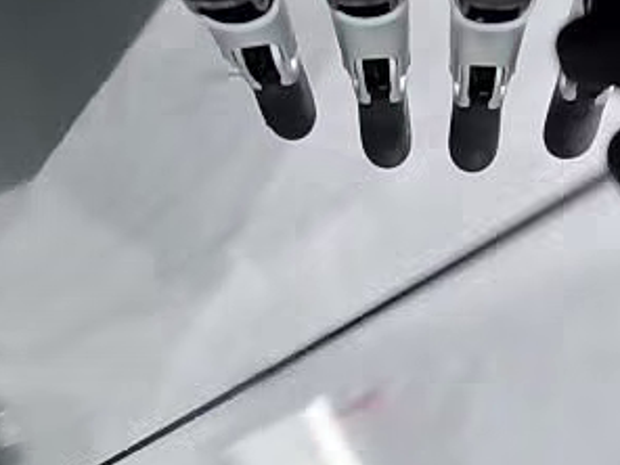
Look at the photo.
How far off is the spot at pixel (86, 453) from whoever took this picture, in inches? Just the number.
25.8
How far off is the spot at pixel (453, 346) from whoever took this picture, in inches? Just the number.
14.5
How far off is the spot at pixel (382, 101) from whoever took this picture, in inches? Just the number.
6.1
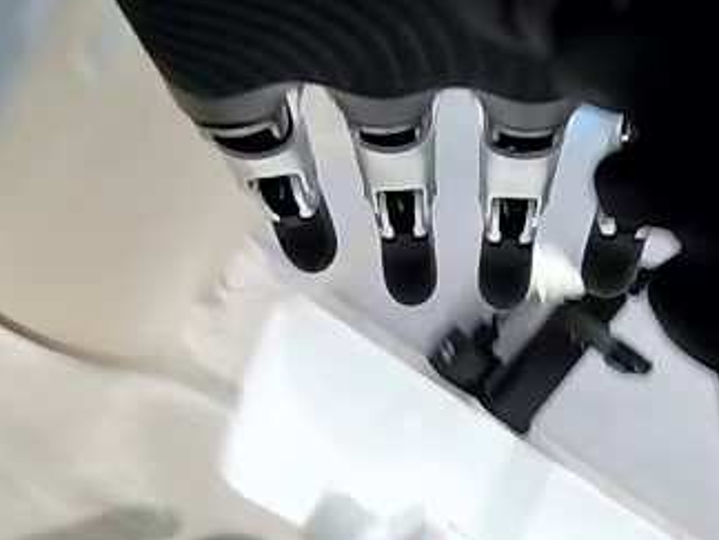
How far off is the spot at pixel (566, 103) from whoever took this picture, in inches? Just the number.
4.2
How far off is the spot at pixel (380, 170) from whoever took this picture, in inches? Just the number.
6.2
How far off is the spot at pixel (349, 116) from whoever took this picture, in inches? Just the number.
5.1
